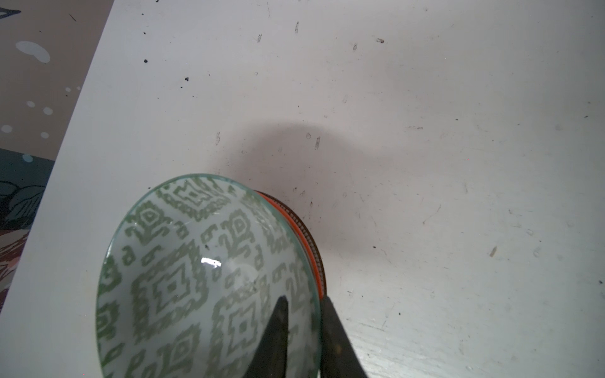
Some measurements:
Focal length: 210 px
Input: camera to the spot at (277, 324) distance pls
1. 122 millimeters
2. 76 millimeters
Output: 2. 76 millimeters
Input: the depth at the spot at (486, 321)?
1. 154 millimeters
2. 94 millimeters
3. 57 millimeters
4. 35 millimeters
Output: 1. 154 millimeters
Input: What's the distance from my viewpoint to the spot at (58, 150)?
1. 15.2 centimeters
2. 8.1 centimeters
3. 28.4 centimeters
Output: 3. 28.4 centimeters
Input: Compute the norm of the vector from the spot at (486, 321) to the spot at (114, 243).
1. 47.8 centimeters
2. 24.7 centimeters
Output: 2. 24.7 centimeters
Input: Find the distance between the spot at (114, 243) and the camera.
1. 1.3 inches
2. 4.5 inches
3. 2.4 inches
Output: 2. 4.5 inches
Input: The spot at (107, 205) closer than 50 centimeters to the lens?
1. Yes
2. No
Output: 1. Yes
